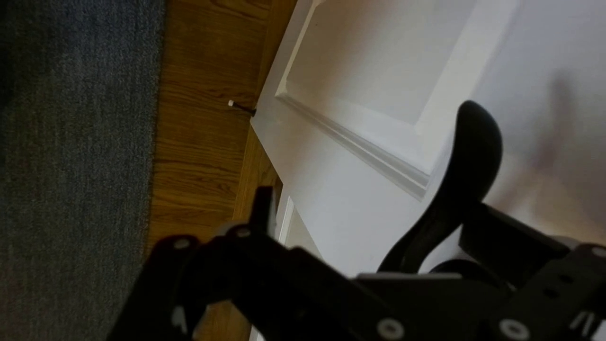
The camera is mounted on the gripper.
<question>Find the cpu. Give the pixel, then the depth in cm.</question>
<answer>No cpu in view, so I can't say.</answer>
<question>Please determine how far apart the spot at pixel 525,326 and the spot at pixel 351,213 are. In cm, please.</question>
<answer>Just about 26.6 cm.</answer>
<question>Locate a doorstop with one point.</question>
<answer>242,107</answer>
